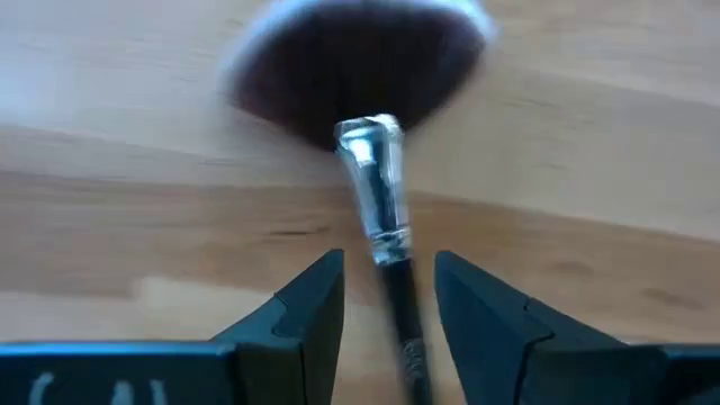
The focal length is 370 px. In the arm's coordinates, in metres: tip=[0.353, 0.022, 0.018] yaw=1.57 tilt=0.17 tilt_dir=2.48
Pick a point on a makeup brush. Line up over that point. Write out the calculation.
Makeup brush: at (378, 179)
Spot straight below the gripper: (392, 261)
Gap right in the picture ≈ -0.005 m
Gap up in the picture ≈ 0.027 m
Picture right, in the arm's axes = (cos(yaw), sin(yaw)) = (cos(1.57), sin(1.57)) = (0.001, 1.000)
Picture up, in the arm's axes = (-sin(yaw), cos(yaw)) = (-1.000, 0.001)
Move = gap right · picture right + gap up · picture up = -0.005 · (0.001, 1.000) + 0.027 · (-1.000, 0.001) = (-0.027, -0.005) m
Goal = tip + move = (0.353, 0.022) + (-0.027, -0.005) = (0.326, 0.017) m
Distance to move = √((-0.027)² + (-0.005)²) = 0.027 m
Lined up already (within 0.02 m)? 0.027 ≥ 0.02, so no
